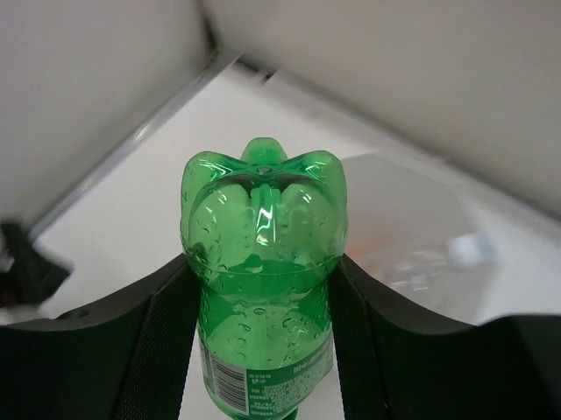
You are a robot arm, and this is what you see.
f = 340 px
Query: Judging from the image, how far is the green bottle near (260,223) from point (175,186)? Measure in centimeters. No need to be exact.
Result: 64 centimeters
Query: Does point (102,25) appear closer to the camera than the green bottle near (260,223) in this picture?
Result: no
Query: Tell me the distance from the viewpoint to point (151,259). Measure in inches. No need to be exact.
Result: 25 inches
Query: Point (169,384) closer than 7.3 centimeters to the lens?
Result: no
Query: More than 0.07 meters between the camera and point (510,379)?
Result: no
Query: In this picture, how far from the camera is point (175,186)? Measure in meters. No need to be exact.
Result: 0.71 meters
